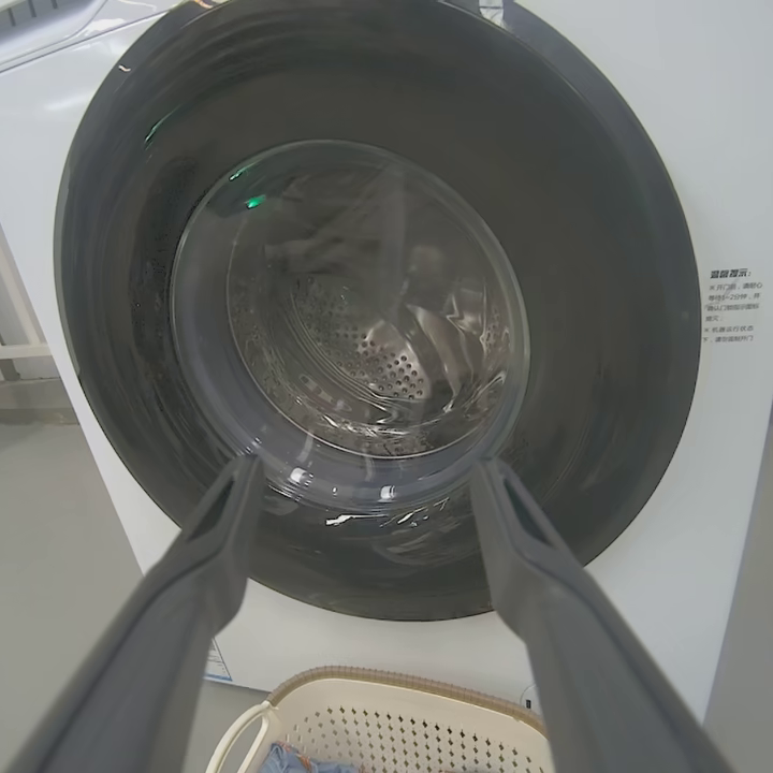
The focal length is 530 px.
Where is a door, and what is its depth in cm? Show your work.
Location: (117, 268)
Endpoints: (59, 310), (699, 310)
Span in pixels = 699 − 59 = 640 px
Actual span ≈ 46.8 cm
Distance = focal length × actual span ÷ span in pixels = 530 × 46.8 ÷ 640 = 38.8 cm
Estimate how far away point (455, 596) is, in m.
0.437
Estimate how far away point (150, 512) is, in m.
0.567
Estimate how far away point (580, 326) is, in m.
0.324
